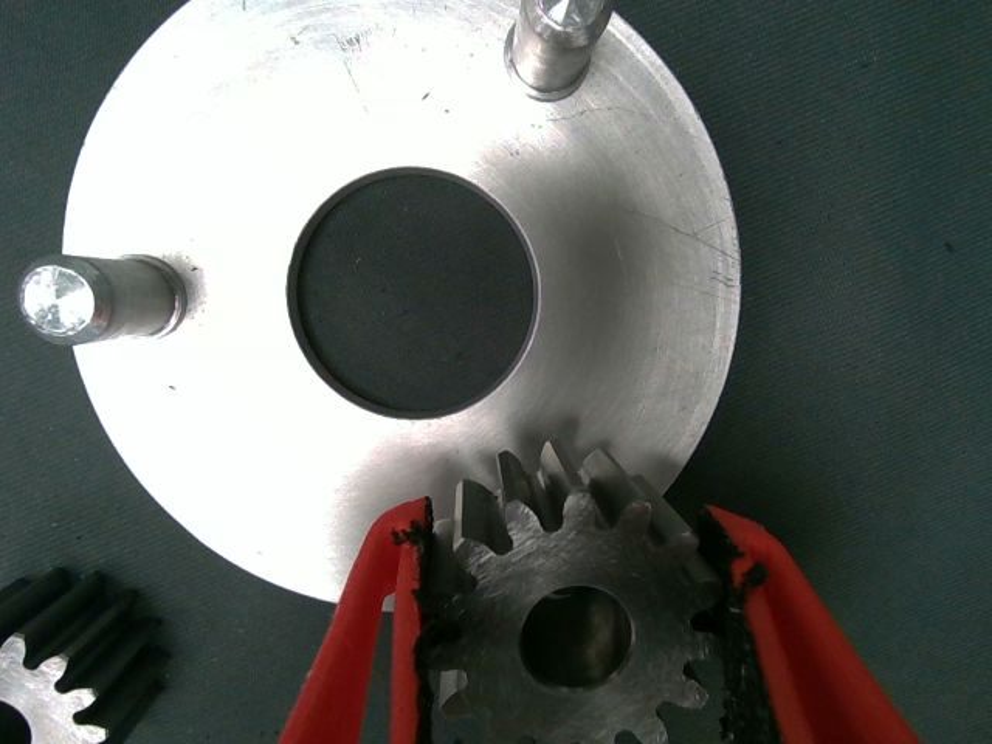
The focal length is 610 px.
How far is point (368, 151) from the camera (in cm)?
11.5
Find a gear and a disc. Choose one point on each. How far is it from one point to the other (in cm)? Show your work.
Gear: at (577, 622), depth ≈ 8.4 cm
Disc: at (620, 374), depth ≈ 12.5 cm
Offset across the image ≈ 3.8 cm
Depth offset = 12.5 - 8.4 = 4.1 cm
Straight-line distance = sqrt(offset across the image^2 + depth offset^2) = sqrt(3.8^2 + 4.1^2) = 5.6 cm
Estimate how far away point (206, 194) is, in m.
0.113
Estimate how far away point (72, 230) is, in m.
0.112
